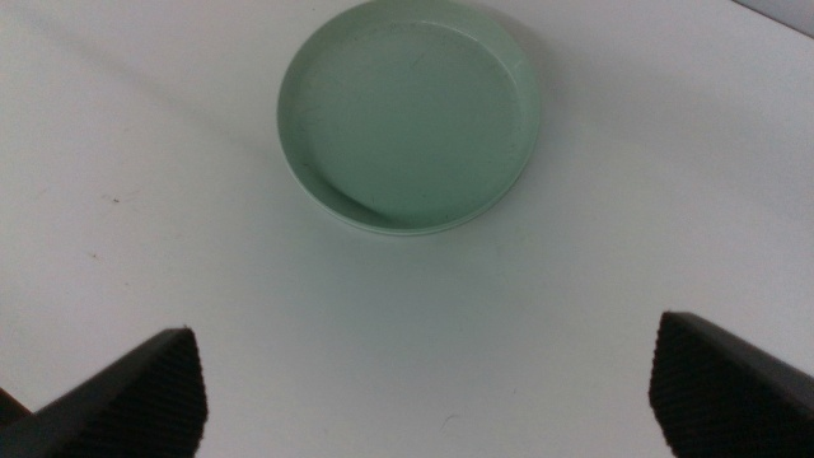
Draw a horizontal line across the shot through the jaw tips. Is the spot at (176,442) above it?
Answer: No.
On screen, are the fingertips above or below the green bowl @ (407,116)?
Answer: Below.
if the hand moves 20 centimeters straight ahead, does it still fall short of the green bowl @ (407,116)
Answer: Yes.
